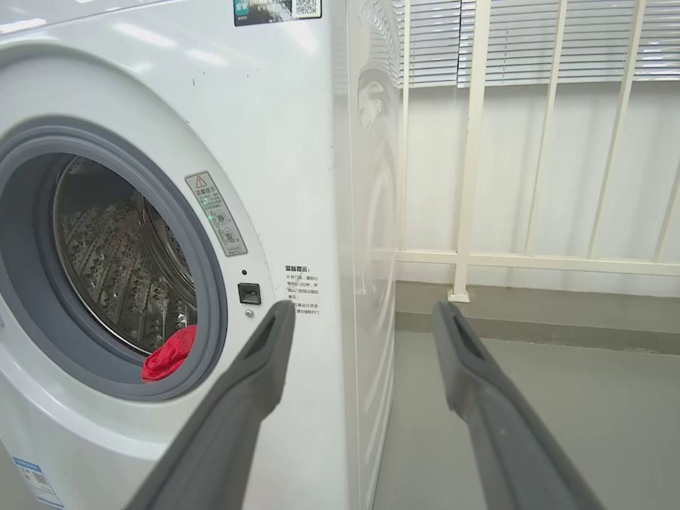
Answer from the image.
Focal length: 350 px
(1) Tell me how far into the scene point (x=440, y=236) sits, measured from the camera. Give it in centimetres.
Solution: ~129.4 cm
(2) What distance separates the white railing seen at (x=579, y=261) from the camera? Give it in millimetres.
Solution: ~1123 mm
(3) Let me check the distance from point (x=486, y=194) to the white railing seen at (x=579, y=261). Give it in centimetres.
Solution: ~38.1 cm
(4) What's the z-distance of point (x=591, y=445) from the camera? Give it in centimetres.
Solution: ~69.4 cm
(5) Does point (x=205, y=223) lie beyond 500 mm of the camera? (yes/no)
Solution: no
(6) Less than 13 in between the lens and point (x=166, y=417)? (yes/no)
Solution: no
